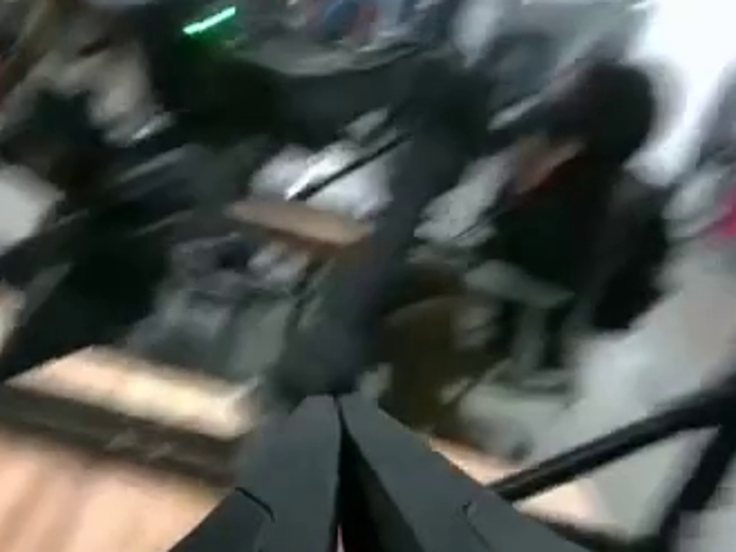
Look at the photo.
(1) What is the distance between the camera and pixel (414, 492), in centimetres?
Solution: 7.4
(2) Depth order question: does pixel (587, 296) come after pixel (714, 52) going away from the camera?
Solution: nope
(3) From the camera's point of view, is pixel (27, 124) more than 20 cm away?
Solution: yep
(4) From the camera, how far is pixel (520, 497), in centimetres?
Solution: 70.8
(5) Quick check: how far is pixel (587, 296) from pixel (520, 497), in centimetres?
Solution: 147.2
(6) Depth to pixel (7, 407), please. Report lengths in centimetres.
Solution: 67.1
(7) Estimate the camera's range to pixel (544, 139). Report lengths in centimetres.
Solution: 193.6
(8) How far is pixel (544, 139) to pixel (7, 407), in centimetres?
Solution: 156.9
